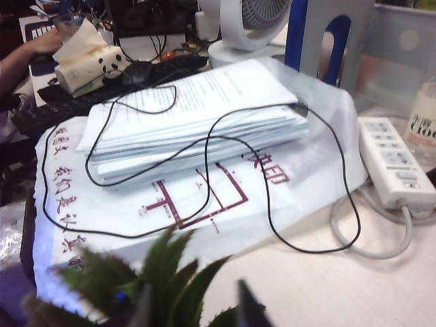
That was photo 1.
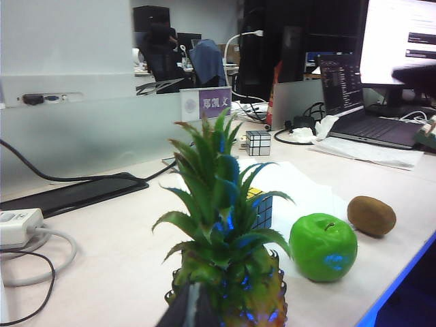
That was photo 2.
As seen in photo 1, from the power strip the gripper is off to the left.
